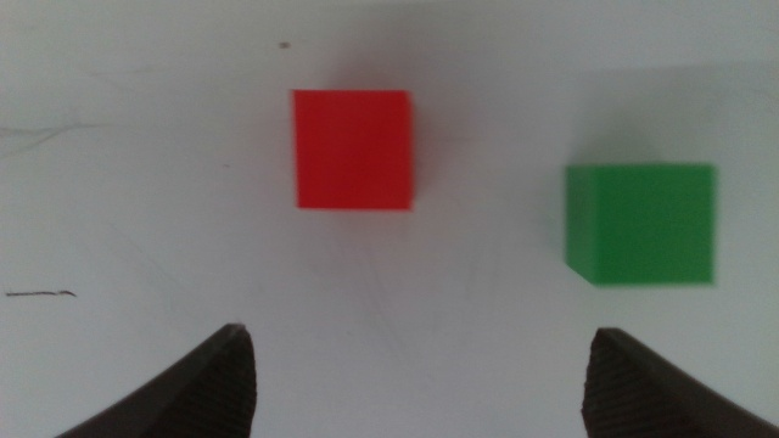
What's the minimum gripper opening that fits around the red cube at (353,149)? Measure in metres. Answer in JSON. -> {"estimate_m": 0.049}
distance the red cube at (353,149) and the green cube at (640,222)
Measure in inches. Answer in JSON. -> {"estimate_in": 4.8}
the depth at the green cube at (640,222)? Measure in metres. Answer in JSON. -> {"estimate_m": 0.227}
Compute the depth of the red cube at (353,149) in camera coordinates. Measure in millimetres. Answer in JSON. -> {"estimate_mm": 226}
